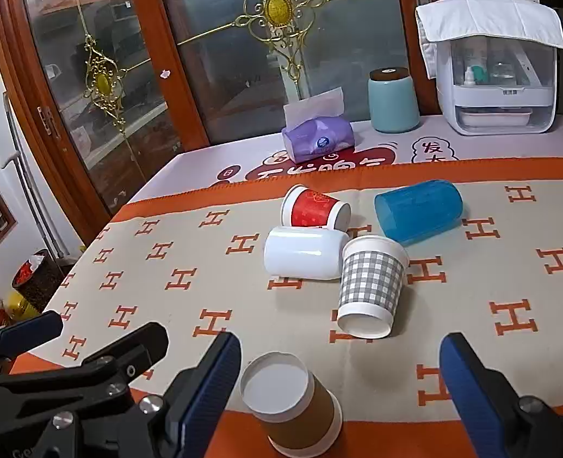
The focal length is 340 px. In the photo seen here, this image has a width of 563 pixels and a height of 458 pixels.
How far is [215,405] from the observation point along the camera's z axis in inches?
3.87

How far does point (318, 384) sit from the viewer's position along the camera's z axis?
23.1cm

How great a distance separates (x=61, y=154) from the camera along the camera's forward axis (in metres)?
1.18

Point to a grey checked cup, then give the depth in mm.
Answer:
[372,286], 298 mm

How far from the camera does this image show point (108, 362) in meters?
0.11

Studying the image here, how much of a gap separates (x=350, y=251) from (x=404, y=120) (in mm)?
470

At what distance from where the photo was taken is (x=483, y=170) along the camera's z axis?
49.0cm

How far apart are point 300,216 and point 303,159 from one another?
10.70 inches

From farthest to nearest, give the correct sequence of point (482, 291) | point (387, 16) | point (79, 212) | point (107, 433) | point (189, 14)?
point (79, 212), point (189, 14), point (387, 16), point (482, 291), point (107, 433)

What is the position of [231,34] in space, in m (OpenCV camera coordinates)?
(-0.153, -0.519, 0.780)

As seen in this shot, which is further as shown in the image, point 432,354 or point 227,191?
point 227,191

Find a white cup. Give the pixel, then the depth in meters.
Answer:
(303,252), 0.384 meters

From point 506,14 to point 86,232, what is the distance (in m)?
1.67

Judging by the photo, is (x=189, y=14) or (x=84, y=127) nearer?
(x=189, y=14)

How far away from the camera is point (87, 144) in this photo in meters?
1.47

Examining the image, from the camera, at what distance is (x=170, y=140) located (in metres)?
2.10

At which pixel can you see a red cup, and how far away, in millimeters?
(315,207), 436 millimeters

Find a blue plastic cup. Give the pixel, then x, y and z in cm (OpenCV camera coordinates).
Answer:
(416, 211), at (16.5, -2.3, 38.3)

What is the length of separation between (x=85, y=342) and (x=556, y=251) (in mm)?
689

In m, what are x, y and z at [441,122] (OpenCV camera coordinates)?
(0.368, -0.258, 0.691)

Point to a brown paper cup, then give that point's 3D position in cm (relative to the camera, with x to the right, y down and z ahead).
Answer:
(295, 404), at (0.6, 11.9, 20.4)

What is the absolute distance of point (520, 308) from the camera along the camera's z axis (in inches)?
10.84
